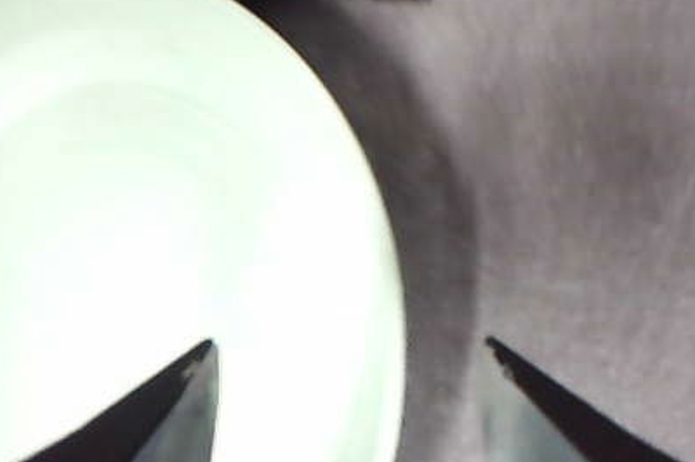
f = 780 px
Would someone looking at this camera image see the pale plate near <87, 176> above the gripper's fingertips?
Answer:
yes
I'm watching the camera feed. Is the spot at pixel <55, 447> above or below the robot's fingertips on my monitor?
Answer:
below
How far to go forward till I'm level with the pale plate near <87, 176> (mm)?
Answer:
114 millimeters
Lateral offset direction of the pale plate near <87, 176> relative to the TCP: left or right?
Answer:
left
